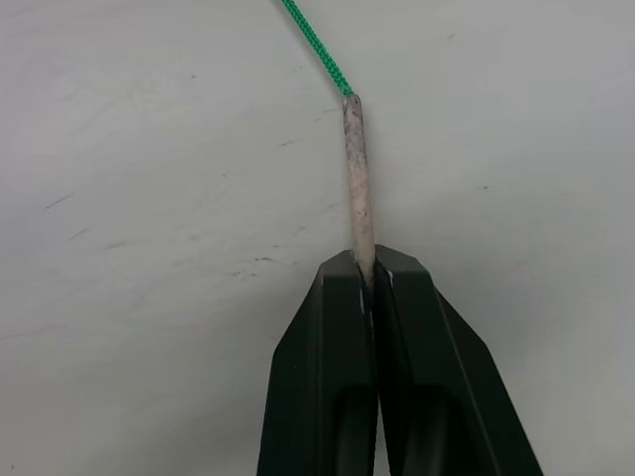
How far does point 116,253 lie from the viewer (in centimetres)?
9.8

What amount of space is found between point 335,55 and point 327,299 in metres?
0.07

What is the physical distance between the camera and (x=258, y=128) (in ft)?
0.34

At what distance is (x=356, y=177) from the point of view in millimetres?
96

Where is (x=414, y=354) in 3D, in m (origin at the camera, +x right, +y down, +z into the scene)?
(0.015, 0.018, 0.062)

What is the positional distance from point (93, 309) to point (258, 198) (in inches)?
1.80

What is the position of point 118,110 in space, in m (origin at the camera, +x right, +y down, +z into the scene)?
(-0.050, -0.032, 0.104)

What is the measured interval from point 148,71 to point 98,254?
1.89 inches

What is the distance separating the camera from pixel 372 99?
0.343ft

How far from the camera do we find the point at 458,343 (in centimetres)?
6.6

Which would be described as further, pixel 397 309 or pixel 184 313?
pixel 184 313

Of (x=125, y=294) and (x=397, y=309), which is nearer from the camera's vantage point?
(x=397, y=309)

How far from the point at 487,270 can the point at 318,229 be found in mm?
44

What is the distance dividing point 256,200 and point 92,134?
44 millimetres

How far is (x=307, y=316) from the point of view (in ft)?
0.24

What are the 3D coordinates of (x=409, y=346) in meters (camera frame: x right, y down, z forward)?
(0.014, 0.017, 0.063)

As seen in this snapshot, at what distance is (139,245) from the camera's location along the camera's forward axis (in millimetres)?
99

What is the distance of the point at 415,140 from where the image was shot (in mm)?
105

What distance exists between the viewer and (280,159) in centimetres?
10.4

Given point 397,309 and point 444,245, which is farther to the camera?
point 444,245

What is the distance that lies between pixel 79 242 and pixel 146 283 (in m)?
0.02
